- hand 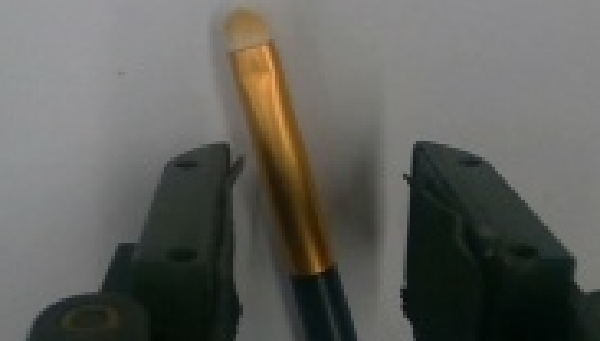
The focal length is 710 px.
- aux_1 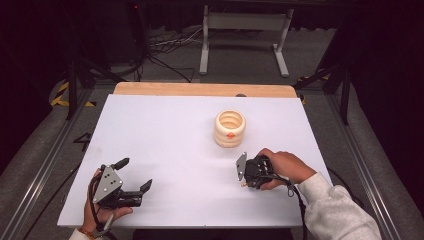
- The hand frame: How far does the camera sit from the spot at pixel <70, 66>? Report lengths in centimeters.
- The camera is 10.2 cm from the spot at pixel <70, 66>.
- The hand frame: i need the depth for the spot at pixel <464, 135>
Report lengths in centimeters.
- The spot at pixel <464, 135> sits about 11.7 cm away.
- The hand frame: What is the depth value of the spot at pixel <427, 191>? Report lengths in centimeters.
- Estimated at 8.9 cm.
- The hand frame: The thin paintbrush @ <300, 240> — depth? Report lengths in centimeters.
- About 10.8 cm.
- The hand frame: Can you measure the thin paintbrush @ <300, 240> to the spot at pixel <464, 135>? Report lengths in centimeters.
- The distance is about 3.2 cm.
